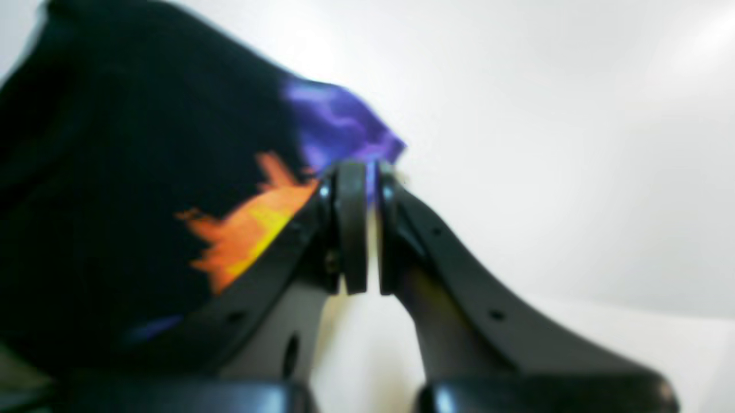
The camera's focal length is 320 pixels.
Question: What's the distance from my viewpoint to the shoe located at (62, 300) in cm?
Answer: not in the image

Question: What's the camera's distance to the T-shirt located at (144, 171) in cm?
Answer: 19.4

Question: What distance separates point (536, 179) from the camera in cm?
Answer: 21.9

